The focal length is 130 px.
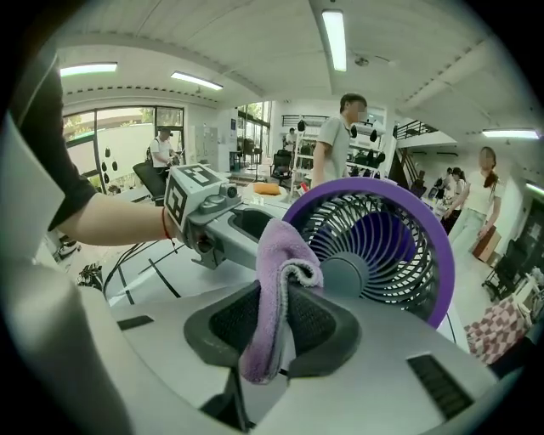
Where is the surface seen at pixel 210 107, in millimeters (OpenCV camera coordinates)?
(-2265, -3908, 3349)

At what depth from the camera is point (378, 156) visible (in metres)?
2.04

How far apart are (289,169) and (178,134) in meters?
3.79

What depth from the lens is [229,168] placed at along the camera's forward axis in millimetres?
4801

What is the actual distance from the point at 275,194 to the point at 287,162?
4.557ft

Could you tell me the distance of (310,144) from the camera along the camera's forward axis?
2.79 metres

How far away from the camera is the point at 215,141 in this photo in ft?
12.34

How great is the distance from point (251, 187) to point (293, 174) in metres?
1.07

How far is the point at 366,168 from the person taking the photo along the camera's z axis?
2275mm

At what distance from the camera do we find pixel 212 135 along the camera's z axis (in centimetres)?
357.6

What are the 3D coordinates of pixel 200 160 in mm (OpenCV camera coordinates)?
(-2389, -1879, 3532)

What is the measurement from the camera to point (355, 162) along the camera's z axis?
7.871 feet

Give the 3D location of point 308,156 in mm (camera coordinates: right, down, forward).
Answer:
(756, -1432, 2723)

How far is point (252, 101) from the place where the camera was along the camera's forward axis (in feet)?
10.11

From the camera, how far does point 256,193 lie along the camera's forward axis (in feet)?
8.07

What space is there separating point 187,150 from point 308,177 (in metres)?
3.95

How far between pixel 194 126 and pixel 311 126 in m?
3.32
